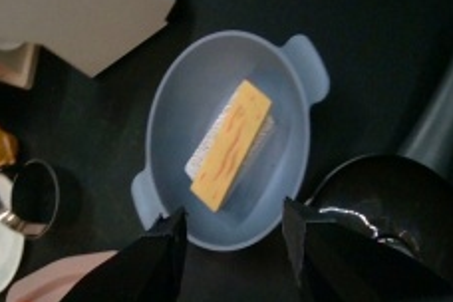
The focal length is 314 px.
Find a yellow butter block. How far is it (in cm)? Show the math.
Pixel: (233, 143)
Edge pixels: (215, 138), (247, 154)
Apparent size = sqrt((247 - 215)^2 + (154 - 138)^2) = 36 px
True size ≈ 2.6 cm
Depth = focal length * true size / apparent size = 314 * 2.6 / 36 = 22.7 cm
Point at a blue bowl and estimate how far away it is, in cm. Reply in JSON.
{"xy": [180, 118], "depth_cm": 26.0}
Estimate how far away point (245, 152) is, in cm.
23.3
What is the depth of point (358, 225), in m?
0.228
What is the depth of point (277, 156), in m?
0.258
